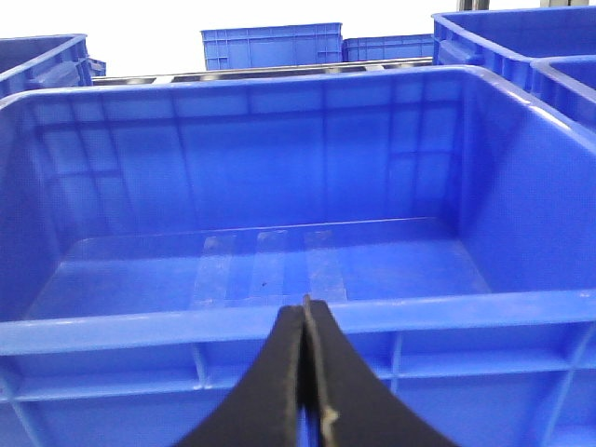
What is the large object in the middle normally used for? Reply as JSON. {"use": "storing and carrying items"}
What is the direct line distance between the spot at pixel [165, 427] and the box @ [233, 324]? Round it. A straight line from the spot at pixel [165, 427] to the box @ [233, 324] would be 7 cm long.
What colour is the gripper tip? Black or dark grey
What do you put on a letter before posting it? A stamp
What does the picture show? An empty plastic bin seen from above the dark tip of a gripper, with more bins behind it.
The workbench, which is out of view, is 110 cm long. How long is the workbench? 110 cm
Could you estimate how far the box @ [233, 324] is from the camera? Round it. The camera depth at the box @ [233, 324] is 15 cm.
